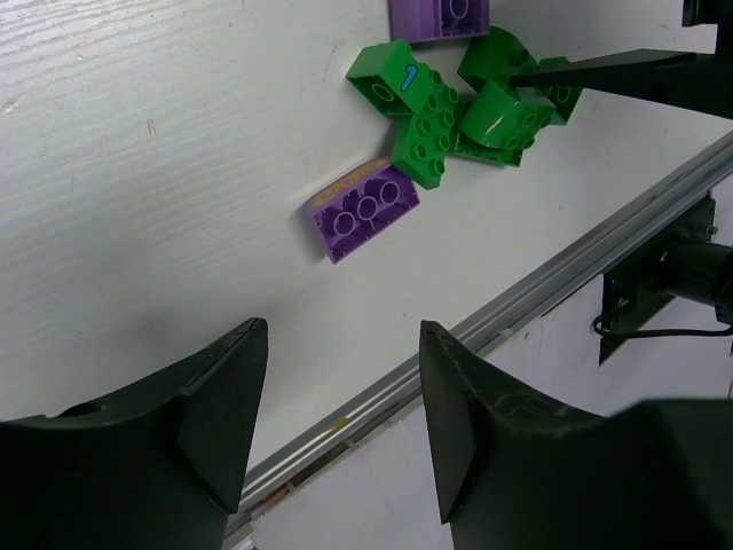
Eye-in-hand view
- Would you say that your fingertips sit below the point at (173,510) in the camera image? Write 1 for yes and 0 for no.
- 0.
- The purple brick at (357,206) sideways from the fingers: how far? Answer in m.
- 0.005 m right.
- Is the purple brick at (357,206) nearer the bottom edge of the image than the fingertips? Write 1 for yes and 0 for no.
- 0.
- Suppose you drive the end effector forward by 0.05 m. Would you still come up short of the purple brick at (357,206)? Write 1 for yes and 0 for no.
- 1
